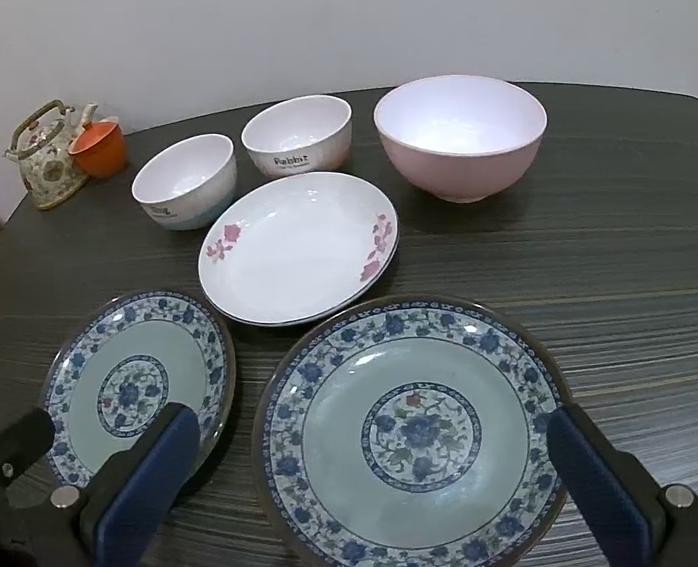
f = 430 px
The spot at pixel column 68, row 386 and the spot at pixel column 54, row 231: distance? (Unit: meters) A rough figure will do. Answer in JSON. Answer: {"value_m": 0.30}
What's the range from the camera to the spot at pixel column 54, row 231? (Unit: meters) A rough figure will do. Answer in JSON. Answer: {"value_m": 0.50}
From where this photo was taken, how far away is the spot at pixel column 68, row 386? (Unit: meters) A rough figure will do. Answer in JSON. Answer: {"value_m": 0.31}
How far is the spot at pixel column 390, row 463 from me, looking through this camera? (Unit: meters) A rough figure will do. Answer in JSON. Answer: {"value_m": 0.24}
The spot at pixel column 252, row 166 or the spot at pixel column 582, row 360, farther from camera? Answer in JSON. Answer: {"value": "spot at pixel column 252, row 166"}
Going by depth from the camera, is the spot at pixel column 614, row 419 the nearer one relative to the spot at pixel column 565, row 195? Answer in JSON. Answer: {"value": true}
